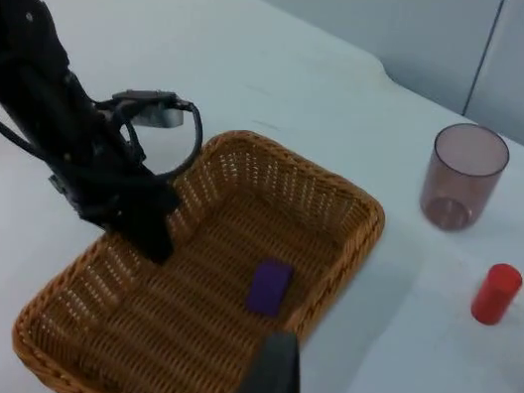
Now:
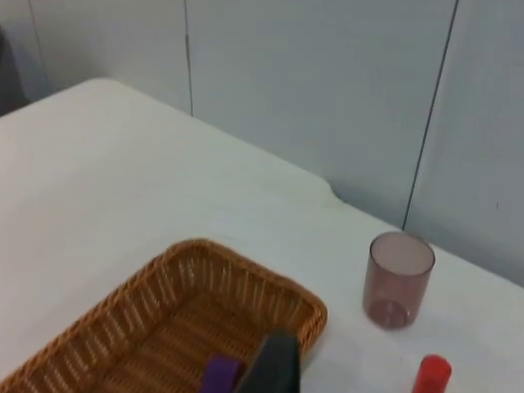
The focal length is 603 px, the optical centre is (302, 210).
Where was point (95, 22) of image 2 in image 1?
out of view
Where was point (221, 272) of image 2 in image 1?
[267, 168]
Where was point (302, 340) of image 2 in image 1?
[358, 247]
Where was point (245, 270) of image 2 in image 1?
[293, 166]
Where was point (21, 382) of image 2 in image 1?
[61, 291]
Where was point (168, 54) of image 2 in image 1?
out of view
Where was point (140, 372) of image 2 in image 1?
[185, 276]
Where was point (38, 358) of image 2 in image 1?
[76, 266]
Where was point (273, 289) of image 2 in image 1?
[324, 187]
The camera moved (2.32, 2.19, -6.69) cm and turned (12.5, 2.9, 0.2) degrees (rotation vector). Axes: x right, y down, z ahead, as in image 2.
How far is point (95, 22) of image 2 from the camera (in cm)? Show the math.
In image 1: out of view, so can't triangulate
Estimated depth: about 102.1 cm
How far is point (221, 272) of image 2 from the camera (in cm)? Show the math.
In image 1: (267, 168)
Lens distortion: small
With the camera's turn undone = (267, 168) rotated by (-12.5, -2.9, -0.2) degrees = (236, 301)
Disparity in y = 301 - 272 = 29 px
Pixels from centre = 301 - 210 = 91 px
Depth = (focal length * move down - pixels from centre * move ahead) / disparity = (603 * 2.19 - 91 * (-6.69)) / 29 = (1320.57 - (-608.79)) / 29 = 1929.36 / 29 = 66.5 cm
